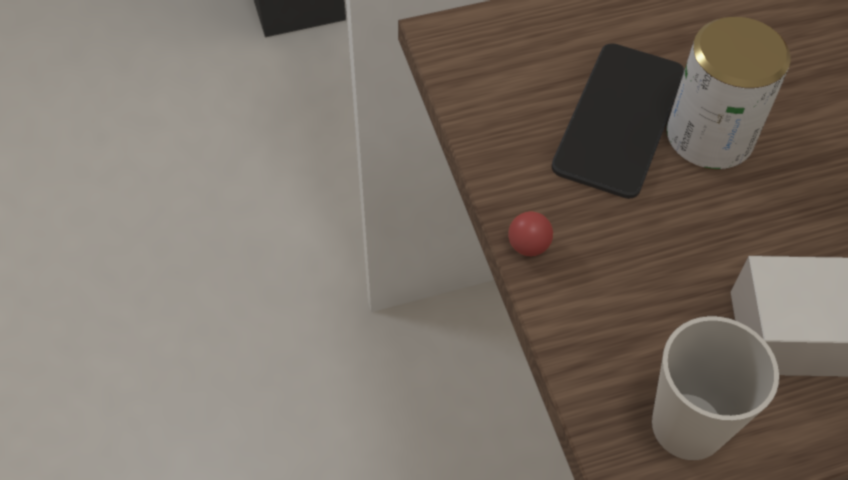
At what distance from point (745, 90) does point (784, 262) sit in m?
0.133

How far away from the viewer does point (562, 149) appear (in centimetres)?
87.9

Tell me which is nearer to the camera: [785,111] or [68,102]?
[785,111]

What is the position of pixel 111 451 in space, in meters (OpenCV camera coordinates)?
(-0.479, 0.324, 1.606)

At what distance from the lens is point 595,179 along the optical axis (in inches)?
33.94

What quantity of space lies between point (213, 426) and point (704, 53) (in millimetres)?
1080

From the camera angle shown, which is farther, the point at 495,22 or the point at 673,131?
the point at 495,22

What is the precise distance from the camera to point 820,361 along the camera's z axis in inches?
29.71

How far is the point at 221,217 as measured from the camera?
6.055 feet

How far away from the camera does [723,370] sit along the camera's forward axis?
0.726 m

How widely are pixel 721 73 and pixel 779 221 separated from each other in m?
0.141

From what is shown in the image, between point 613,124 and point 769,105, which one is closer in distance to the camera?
point 769,105

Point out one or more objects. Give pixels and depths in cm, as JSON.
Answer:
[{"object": "can", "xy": [727, 91], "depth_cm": 79.7}, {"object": "ball", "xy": [530, 233], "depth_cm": 80.4}]

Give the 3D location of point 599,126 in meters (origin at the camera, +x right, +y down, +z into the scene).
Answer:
(0.149, -0.097, 0.893)

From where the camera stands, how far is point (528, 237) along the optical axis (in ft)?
2.638

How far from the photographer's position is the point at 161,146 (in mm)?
1931

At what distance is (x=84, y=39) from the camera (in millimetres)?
2077

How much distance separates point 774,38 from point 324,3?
1359 millimetres
